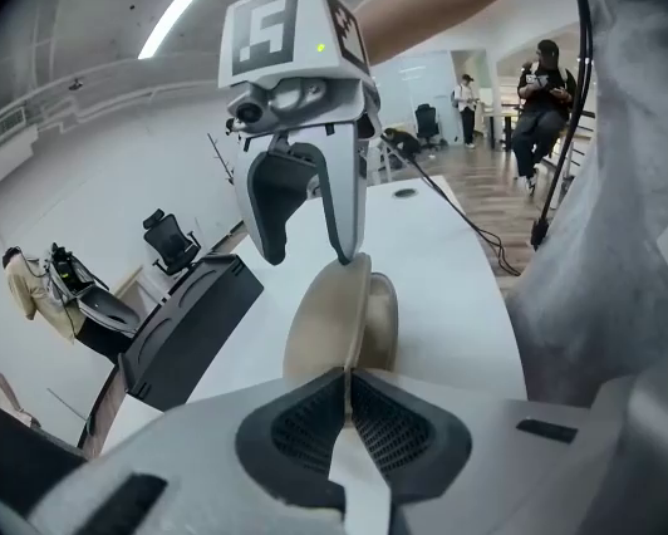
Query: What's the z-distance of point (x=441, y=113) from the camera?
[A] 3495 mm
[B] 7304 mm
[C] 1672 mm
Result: A
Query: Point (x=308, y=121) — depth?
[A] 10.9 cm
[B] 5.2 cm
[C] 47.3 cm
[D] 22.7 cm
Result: A
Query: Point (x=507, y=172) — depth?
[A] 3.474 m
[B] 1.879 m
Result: B
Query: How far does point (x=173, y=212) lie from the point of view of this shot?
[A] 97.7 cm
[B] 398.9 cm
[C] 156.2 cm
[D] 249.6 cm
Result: D
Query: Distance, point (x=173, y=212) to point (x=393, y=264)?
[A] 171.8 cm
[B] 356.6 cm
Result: B
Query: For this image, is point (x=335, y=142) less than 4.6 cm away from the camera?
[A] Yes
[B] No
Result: B
